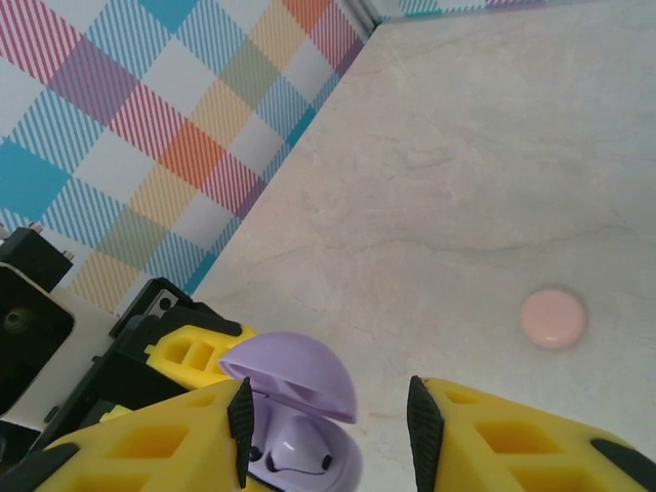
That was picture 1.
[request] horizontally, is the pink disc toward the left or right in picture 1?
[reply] right
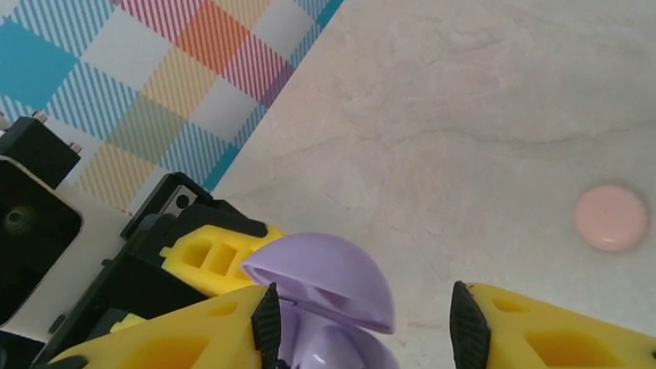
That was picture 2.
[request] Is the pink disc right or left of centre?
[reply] right
